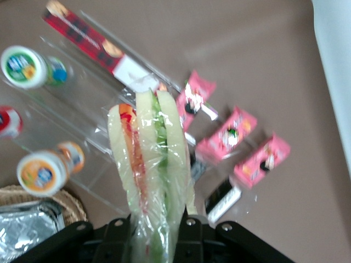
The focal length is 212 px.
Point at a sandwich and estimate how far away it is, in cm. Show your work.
Position in the image: (151, 164)
Endpoints: (122, 182), (190, 171)
Size in pixels = √((190 - 122)² + (182 - 171)²) = 69 px
Real size ≈ 4.7 cm
Distance from the camera = focal length × real size / size in pixels = 212 × 4.7 / 69 = 14.4 cm
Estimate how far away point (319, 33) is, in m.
0.472
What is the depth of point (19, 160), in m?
0.497
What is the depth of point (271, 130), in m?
0.505
